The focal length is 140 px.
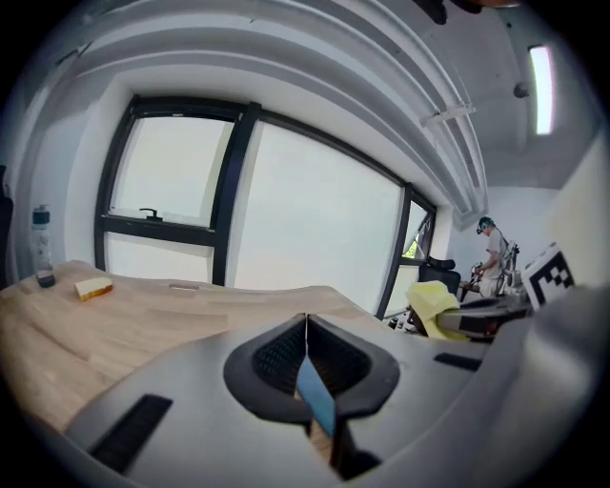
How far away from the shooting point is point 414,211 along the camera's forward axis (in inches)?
65.42

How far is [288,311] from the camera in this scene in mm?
462

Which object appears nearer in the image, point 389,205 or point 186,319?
point 186,319

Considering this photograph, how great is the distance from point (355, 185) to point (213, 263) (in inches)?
48.56

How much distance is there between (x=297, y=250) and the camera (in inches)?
41.74

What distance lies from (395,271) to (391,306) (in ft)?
1.750

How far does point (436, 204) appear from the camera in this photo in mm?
1627

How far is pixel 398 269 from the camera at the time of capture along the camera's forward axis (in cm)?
148.9

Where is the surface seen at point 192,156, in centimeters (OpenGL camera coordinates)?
(-69.7, 54.4, -68.5)

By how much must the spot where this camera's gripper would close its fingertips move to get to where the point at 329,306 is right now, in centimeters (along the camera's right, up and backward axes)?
(9.4, -19.8, -43.1)

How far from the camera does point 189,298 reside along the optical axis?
0.388m

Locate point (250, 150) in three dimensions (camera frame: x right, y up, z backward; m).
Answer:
(-0.354, 0.622, -0.826)

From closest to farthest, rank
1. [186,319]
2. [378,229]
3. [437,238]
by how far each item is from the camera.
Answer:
[186,319] < [378,229] < [437,238]

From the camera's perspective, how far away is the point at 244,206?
880 millimetres

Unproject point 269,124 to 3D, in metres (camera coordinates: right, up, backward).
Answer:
(-0.242, 0.843, -0.831)

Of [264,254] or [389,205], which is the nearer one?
[264,254]

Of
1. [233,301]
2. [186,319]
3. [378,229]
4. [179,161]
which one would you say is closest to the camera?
[186,319]

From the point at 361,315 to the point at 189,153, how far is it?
127.1 centimetres

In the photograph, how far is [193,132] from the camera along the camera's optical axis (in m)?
0.648

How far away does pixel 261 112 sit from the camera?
745mm

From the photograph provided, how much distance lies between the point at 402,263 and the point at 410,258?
177 mm

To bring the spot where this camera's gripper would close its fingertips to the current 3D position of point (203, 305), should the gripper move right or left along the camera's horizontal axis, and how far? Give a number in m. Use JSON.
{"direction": "left", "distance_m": 0.324}

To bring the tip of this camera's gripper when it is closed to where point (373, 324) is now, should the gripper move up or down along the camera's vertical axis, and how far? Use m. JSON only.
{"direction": "down", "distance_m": 0.232}

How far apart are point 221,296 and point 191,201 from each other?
2.192 feet

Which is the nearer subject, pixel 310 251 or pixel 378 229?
pixel 310 251

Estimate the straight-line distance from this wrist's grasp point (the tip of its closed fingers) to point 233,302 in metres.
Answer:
0.442

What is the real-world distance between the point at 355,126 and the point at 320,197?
0.565 meters
